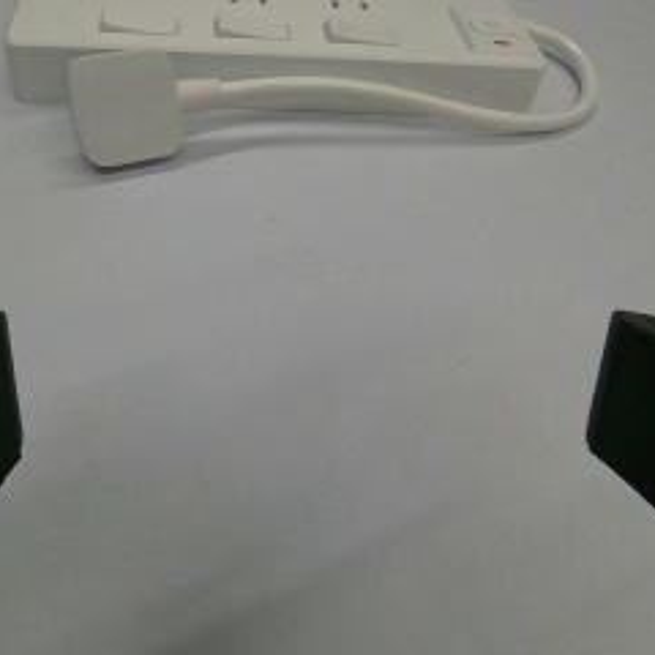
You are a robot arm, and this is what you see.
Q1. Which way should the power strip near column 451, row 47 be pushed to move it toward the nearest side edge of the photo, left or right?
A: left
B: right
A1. B

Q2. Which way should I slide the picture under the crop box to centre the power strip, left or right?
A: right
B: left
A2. B

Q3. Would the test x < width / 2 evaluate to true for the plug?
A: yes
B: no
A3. A

